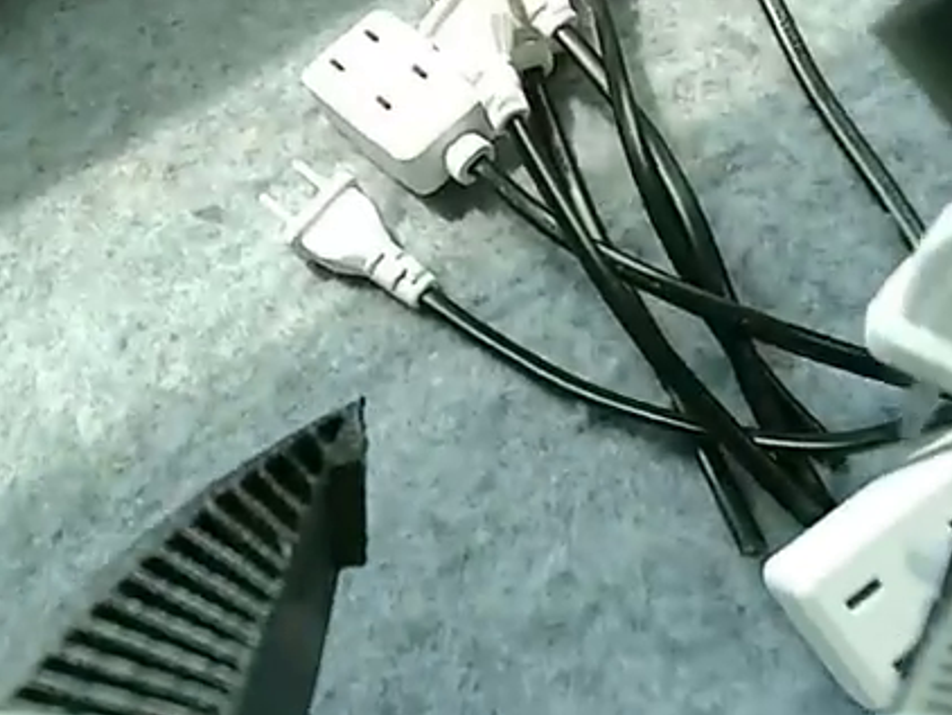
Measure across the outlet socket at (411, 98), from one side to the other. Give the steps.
True size ≈ 3.4 cm
Opposite edges: (360, 150), (457, 53)
Size in the image = √((457 − 360)² + (150 − 53)²) = 137 px
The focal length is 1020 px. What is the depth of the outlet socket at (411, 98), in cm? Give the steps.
Distance = focal length × true size / size in the image = 1020 × 3.4 / 137 = 25.3 cm
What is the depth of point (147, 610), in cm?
9.1
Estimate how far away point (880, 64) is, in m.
0.237
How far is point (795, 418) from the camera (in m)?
0.200
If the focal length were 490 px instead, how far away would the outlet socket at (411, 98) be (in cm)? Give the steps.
Distance = focal length × true size / size in the image = 490 × 3.4 / 137 = 12.2 cm
